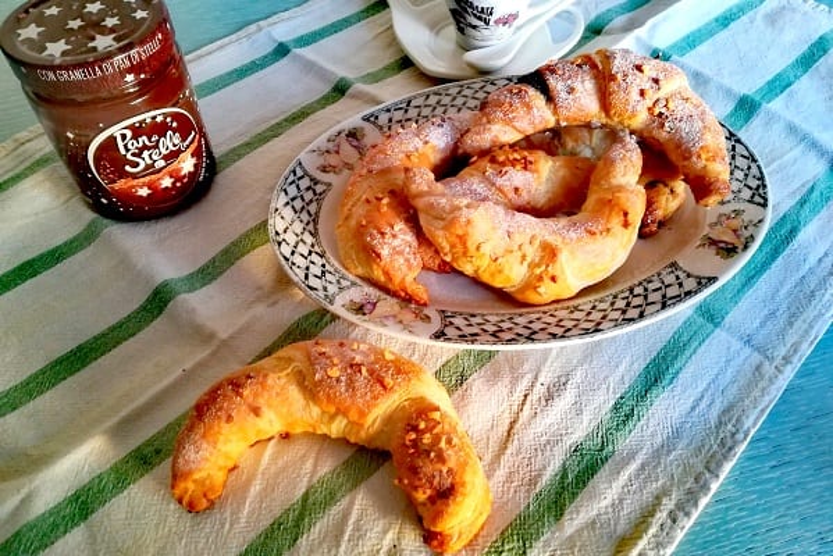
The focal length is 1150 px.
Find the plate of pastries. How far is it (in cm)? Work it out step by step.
Pixel: (523, 207)
Endpoints: (273, 232), (765, 178)
Apparent span = √((765 - 273)² + (232 - 178)²) = 495 px
Physical span ≈ 25.6 cm
Depth = focal length × physical span / apparent span = 1150 × 25.6 / 495 = 59.5 cm
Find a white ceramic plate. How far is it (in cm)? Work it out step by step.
Pixel: (477, 303)
Endpoints: (269, 228), (740, 266)
Apparent span = √((740 - 269)² + (266 - 228)²) = 473 px
Physical span ≈ 24.0 cm
Depth = focal length × physical span / apparent span = 1150 × 24.0 / 473 = 58.4 cm
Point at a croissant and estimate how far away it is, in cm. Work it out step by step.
Pixel: (349, 414)
Endpoints: (196, 403), (474, 453)
Apparent span = √((474 - 196)² + (453 - 403)²) = 282 px
Physical span ≈ 12.7 cm
Depth = focal length × physical span / apparent span = 1150 × 12.7 / 282 = 51.8 cm
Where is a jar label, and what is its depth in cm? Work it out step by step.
Pixel: (149, 157)
Endpoints: (93, 171), (200, 143)
Apparent span = √((200 - 93)² + (171 - 143)²) = 111 px
Physical span ≈ 5.9 cm
Depth = focal length × physical span / apparent span = 1150 × 5.9 / 111 = 61.1 cm
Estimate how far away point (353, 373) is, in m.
0.52
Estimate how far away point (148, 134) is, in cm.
60.2
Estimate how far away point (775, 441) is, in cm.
55.0
